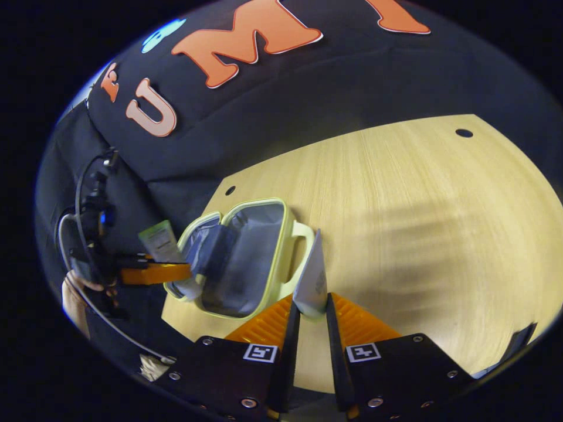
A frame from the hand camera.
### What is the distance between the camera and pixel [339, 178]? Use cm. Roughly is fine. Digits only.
46

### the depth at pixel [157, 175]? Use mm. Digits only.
760

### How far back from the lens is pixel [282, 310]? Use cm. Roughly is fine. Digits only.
12

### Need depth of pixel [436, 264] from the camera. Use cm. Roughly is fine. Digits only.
21

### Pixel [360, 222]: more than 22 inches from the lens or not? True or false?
false

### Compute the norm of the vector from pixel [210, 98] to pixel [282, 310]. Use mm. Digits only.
645

